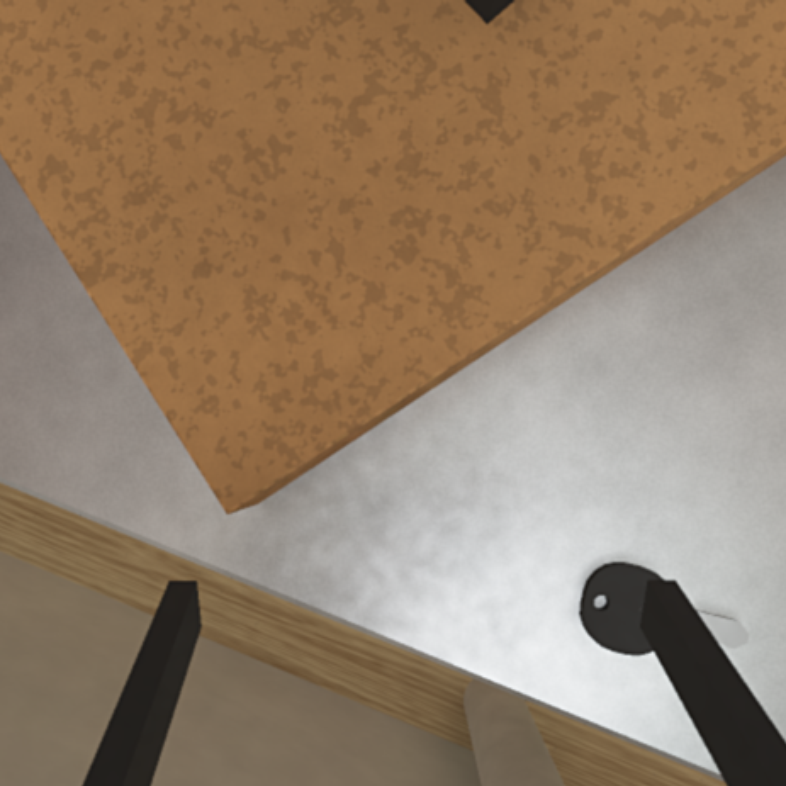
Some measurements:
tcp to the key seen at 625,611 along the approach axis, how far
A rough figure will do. roughly 6 cm
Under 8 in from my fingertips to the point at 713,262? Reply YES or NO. YES
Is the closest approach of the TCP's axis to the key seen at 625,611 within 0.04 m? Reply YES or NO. NO
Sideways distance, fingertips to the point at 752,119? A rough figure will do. right 8 cm
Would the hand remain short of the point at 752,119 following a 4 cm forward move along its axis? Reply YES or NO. YES
